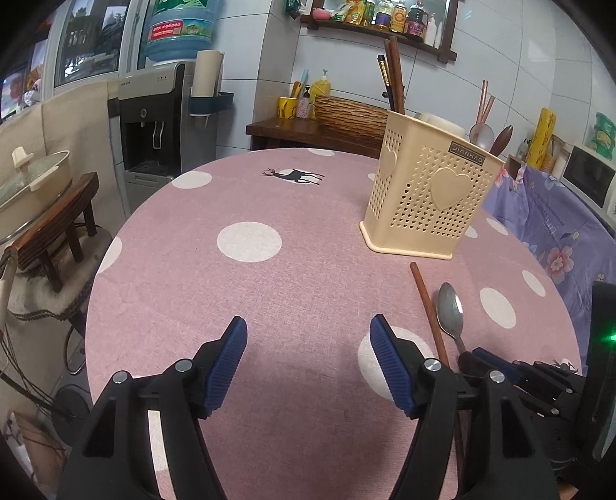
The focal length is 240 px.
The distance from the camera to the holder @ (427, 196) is 0.221 meters.
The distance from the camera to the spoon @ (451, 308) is 0.191 meters.
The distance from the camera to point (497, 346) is 0.180 meters.
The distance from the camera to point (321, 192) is 0.367 meters.
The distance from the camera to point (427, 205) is 0.228 meters.
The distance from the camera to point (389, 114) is 0.209 meters.
